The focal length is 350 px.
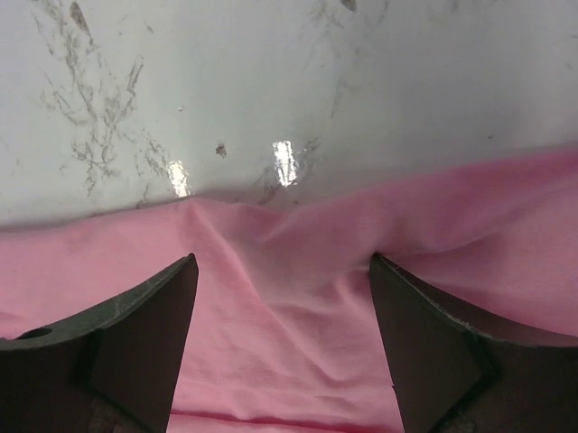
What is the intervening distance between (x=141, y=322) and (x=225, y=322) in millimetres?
96

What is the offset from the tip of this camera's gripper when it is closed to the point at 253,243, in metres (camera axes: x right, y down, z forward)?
(-0.014, -0.009, 0.013)

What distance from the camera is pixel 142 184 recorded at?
18.5cm

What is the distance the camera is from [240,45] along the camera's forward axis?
0.144 m

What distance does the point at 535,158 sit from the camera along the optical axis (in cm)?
12.0

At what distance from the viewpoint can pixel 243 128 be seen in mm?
155

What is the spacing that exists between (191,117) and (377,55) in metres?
0.085

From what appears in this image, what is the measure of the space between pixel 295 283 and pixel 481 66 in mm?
110

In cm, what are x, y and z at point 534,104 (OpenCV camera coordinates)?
(8.2, -3.8, 11.6)

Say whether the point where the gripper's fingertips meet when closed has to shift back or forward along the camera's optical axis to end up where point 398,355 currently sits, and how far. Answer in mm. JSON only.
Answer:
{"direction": "back", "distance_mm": 35}

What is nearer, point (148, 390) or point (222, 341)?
point (148, 390)

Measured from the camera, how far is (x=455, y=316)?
8.4cm

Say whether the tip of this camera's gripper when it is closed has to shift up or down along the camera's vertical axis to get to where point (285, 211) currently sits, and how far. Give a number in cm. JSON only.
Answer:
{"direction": "up", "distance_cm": 2.3}

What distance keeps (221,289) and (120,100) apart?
0.107 metres

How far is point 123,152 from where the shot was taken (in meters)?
0.184

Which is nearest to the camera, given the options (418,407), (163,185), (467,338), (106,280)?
(467,338)

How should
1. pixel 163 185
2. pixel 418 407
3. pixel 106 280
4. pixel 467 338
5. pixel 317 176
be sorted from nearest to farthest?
pixel 467 338 < pixel 418 407 < pixel 317 176 < pixel 163 185 < pixel 106 280

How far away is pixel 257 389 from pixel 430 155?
15.2 cm

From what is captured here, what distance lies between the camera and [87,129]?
187 mm

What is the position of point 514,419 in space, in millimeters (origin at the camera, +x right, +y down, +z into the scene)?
(39, 35, 60)

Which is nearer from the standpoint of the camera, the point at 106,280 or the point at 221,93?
the point at 221,93

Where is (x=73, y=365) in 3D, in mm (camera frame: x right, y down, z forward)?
(-39, 27, 64)

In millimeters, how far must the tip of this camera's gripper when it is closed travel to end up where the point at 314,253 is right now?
15

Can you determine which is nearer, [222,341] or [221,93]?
[221,93]

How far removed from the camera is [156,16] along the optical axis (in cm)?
15.3

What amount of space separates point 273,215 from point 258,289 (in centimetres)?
3.6

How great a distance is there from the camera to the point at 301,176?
153 mm
